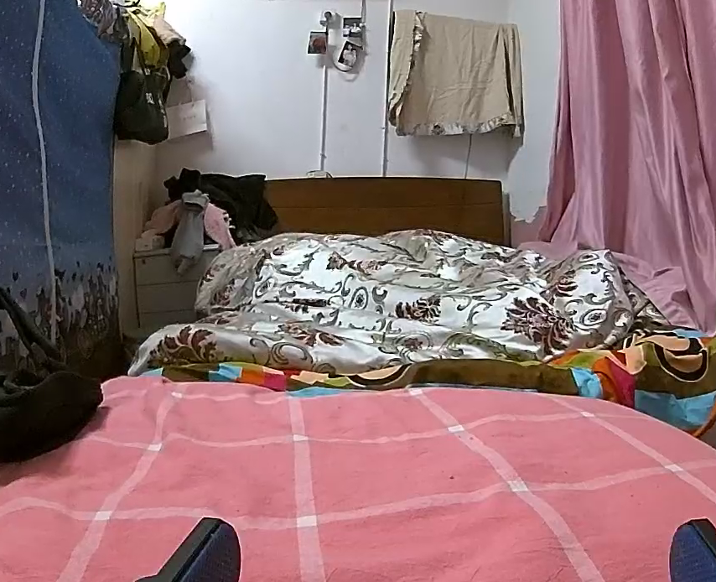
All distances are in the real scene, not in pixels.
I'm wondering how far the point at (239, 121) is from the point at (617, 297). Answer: 228.9 centimeters
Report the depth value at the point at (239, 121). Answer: 274.7 centimeters
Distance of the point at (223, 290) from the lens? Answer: 181.7 centimeters
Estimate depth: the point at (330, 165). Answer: 283.3 centimeters
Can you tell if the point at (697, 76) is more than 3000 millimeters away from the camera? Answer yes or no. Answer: No
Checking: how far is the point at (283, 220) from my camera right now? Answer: 271.1 centimeters
